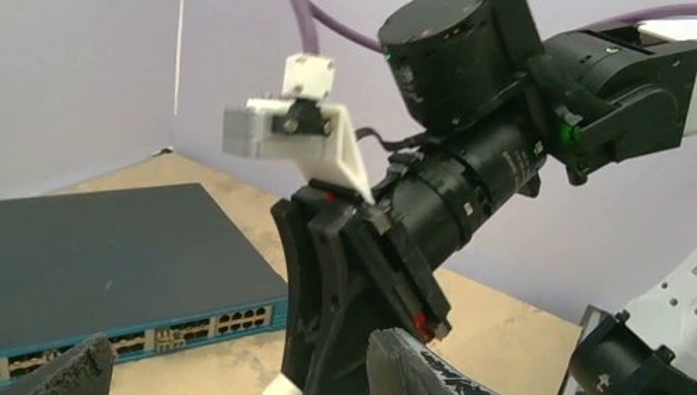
What's the depth of the surface at 329,86 in this frame (millimeters)?

around 274 mm

What's the depth of the surface at 631,317 in this frame (millimeters)?

around 507 mm

What's the depth of the surface at 156,60 in this frame (millimeters)?

around 972 mm

What's the depth of the surface at 13,201 in this frame (millimeters)?

around 699 mm

